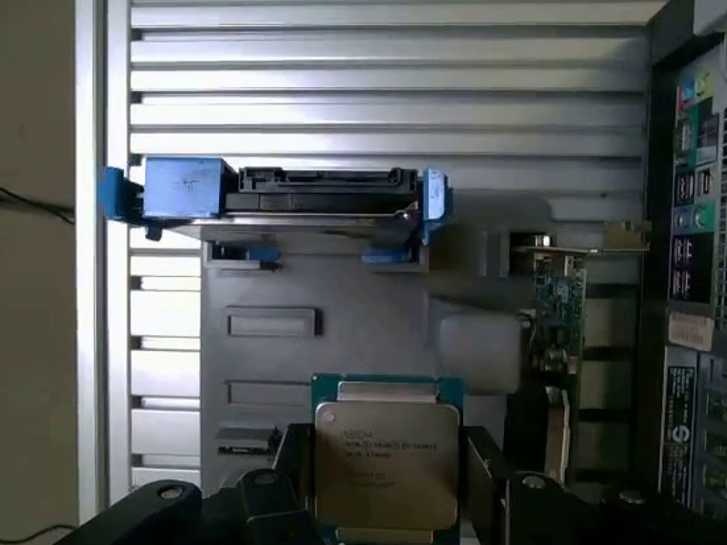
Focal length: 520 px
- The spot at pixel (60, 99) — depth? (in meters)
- 1.155 m
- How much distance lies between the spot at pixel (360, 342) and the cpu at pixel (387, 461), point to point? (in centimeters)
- 18.5 cm
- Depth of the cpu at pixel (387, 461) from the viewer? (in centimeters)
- 13.3 cm
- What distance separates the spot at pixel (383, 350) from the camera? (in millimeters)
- 317 mm
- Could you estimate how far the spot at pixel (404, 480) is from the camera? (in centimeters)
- 13.2 cm
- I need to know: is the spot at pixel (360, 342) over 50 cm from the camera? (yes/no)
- no
